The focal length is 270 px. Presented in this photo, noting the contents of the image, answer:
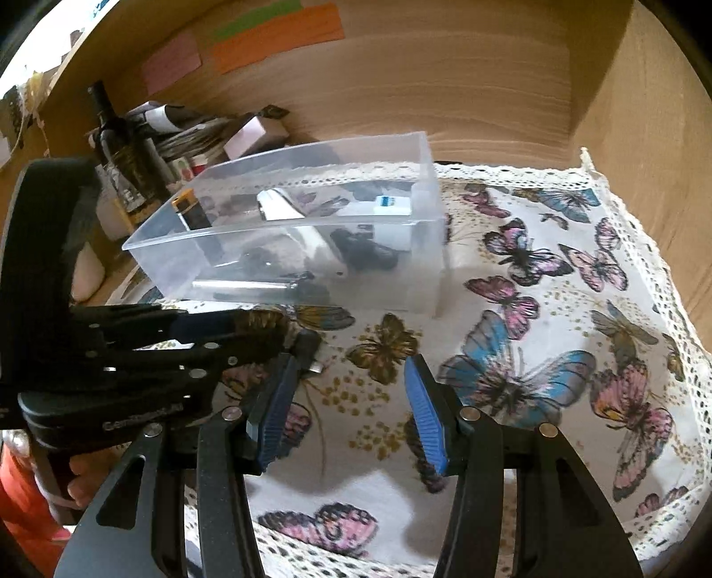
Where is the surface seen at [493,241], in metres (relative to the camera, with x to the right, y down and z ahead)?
(0.121, -0.045, 0.204)

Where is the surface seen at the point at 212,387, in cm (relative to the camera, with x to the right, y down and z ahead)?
(-5.4, 3.6, 9.5)

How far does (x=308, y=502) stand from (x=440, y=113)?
1.384ft

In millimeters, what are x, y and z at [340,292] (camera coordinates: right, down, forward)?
(-5, -2, 173)

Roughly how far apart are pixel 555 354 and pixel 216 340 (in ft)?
0.623

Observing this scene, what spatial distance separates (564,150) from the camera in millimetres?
266

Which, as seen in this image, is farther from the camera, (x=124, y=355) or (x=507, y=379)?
(x=507, y=379)

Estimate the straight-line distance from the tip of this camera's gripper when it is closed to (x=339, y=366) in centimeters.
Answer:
2.7

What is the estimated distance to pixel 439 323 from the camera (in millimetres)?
163

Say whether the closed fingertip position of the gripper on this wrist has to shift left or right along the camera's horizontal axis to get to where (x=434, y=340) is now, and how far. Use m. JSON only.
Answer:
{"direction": "right", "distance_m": 0.050}

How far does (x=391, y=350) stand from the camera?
0.157 metres

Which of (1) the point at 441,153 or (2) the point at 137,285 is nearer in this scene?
(2) the point at 137,285

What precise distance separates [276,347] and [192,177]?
0.327 meters

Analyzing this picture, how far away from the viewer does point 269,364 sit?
0.164 metres

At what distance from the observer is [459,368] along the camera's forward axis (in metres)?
0.141

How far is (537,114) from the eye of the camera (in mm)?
248

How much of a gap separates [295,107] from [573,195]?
0.392 meters

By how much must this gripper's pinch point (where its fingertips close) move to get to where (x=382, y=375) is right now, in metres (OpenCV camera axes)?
(0.018, 0.008, 0.018)

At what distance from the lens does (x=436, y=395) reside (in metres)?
0.088

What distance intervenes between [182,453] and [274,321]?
11.0 cm

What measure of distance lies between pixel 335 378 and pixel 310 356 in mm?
22

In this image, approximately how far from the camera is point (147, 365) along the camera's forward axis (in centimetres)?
8.9

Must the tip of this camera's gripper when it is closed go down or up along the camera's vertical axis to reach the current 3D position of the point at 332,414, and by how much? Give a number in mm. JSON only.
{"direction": "down", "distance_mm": 27}

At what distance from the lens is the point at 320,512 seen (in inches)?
3.89

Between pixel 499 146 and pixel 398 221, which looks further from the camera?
pixel 499 146

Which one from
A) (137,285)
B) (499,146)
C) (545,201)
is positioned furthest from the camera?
(499,146)

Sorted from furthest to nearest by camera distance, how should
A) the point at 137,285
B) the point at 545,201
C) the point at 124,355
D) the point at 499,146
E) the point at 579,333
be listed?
the point at 499,146 → the point at 137,285 → the point at 545,201 → the point at 579,333 → the point at 124,355
